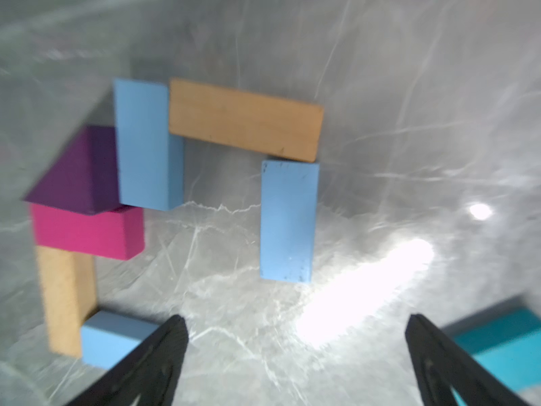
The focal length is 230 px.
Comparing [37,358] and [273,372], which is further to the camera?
[37,358]

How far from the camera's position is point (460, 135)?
0.349ft

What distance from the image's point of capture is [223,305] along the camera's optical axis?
0.154m

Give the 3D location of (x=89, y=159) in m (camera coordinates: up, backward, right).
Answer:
(0.019, -0.116, -0.087)

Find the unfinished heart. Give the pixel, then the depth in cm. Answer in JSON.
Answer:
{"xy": [245, 119], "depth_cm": 11.1}

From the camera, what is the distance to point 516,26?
0.093 metres

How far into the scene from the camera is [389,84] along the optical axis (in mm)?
108

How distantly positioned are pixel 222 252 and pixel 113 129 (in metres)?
0.086

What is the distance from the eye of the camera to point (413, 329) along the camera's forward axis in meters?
0.088

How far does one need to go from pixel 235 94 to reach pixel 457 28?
10.6cm

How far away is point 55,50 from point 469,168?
23.3 centimetres

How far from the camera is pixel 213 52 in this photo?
120 mm

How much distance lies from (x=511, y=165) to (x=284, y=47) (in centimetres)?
12.6

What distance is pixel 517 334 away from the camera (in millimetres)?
110

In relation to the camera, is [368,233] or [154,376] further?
[368,233]

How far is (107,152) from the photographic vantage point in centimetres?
12.3

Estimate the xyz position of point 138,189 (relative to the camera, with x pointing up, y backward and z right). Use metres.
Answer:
(0.007, -0.129, -0.071)

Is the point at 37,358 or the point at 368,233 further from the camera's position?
the point at 37,358
